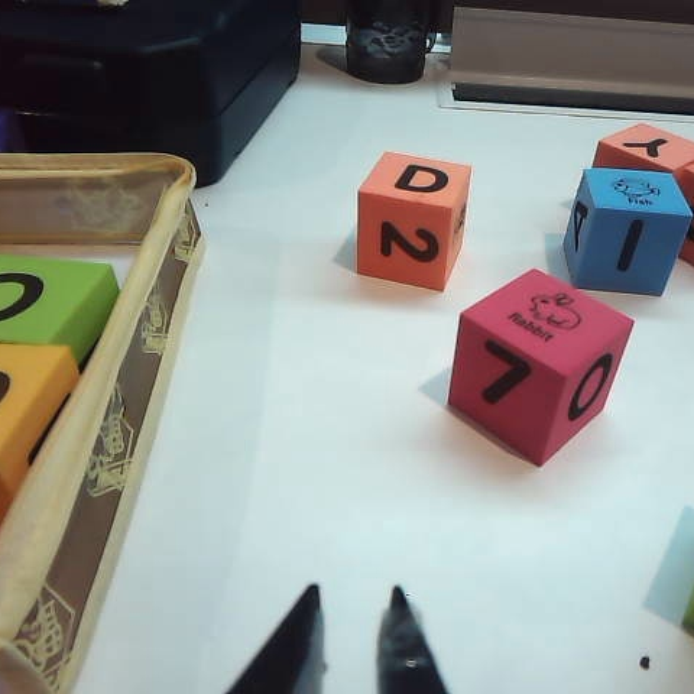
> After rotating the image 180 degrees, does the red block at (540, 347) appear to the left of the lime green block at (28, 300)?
yes
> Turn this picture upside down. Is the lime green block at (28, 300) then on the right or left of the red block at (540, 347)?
right
